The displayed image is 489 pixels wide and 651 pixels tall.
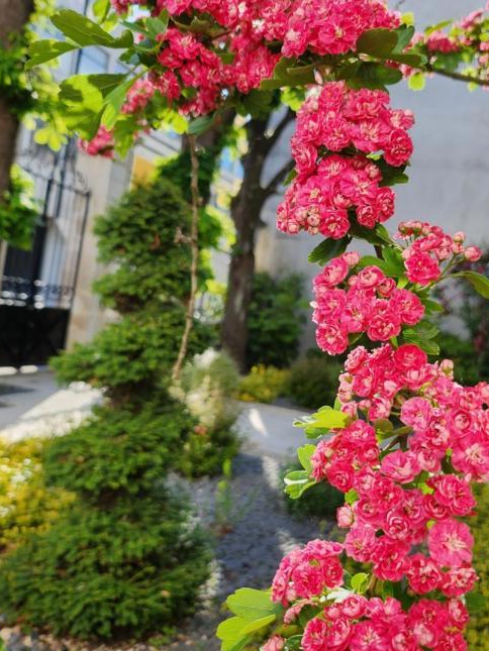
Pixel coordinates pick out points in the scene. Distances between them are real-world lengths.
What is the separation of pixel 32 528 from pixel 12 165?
164 inches

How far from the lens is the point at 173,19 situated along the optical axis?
1.28 m

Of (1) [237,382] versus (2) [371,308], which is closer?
(2) [371,308]

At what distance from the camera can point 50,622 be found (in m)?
3.11

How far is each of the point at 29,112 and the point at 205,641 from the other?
526 cm

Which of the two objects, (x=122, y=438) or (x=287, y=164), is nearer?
(x=122, y=438)

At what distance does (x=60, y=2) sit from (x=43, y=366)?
749 centimetres

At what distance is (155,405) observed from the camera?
3442 millimetres

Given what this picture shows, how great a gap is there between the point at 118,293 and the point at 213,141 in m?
5.54

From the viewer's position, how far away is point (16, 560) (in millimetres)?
3307

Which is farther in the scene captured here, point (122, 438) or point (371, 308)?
point (122, 438)

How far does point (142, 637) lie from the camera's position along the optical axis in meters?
3.23

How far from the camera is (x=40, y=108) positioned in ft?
20.6

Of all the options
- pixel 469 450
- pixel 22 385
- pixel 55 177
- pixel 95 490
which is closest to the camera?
pixel 469 450

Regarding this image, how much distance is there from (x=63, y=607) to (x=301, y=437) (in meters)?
4.80

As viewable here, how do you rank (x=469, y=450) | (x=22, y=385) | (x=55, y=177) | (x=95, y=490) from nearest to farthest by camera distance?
(x=469, y=450) < (x=95, y=490) < (x=22, y=385) < (x=55, y=177)

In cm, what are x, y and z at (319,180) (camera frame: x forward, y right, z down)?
(108, 13, -25)

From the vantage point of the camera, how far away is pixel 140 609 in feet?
10.2

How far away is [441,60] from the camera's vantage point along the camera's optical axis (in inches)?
157

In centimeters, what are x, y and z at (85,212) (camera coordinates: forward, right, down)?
(1131, -285, -203)

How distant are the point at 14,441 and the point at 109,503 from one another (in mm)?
2627

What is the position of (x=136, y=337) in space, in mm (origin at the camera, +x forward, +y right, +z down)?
(3227, -550, 62)

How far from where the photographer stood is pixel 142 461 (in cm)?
318
